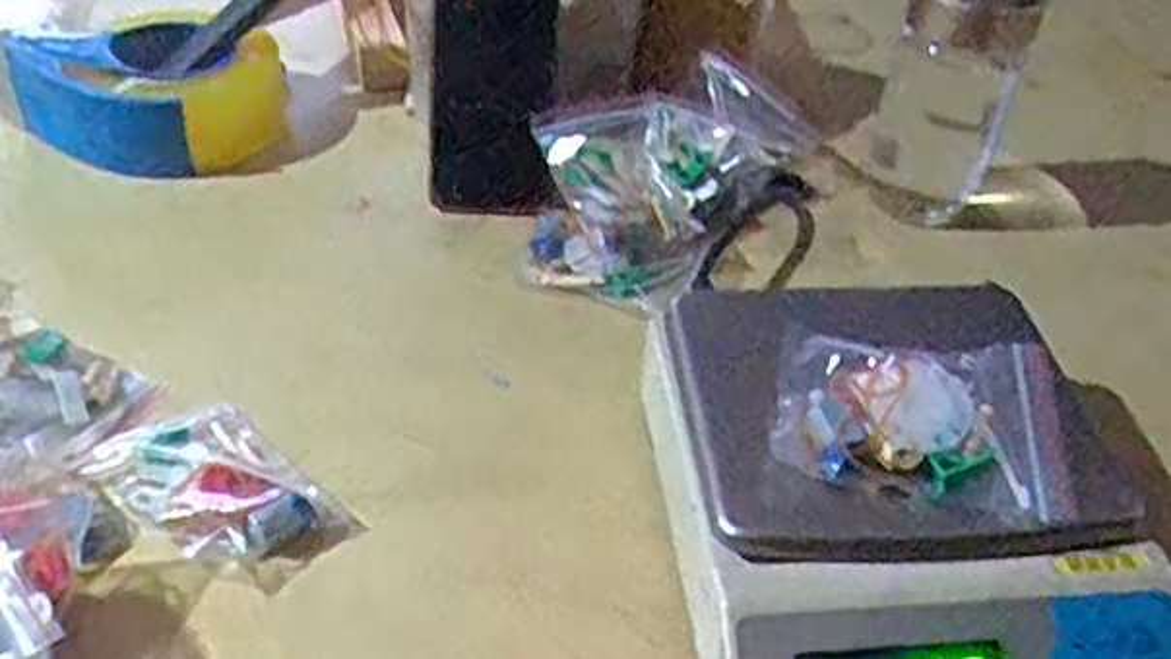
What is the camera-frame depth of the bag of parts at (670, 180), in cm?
69.9
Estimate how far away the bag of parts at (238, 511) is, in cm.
50.4
